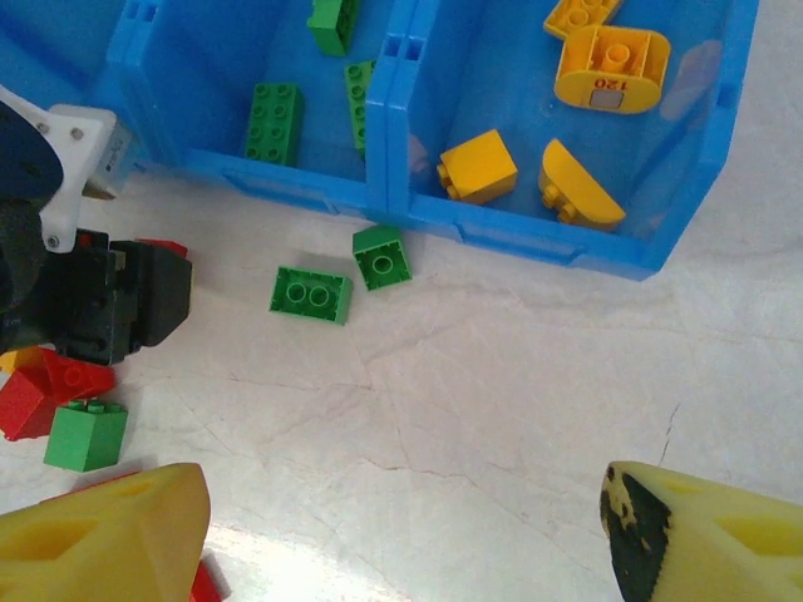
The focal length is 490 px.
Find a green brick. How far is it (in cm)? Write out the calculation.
Location: (277, 107)
Edge pixels: (249, 119), (300, 126)
Size in the image = √((300 − 249)² + (126 − 119)²) = 51 px
True size ≈ 3.6 cm
Distance = focal length × true size / size in the image = 490 × 3.6 / 51 = 34.6 cm
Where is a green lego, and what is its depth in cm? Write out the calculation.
Location: (84, 442)
Edge pixels: (78, 471), (94, 401)
Size in the image = √((94 − 78)² + (471 − 401)²) = 72 px
True size ≈ 4.6 cm
Distance = focal length × true size / size in the image = 490 × 4.6 / 72 = 31.3 cm
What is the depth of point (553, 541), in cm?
29.8
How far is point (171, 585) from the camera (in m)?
0.080
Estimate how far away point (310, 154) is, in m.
0.364
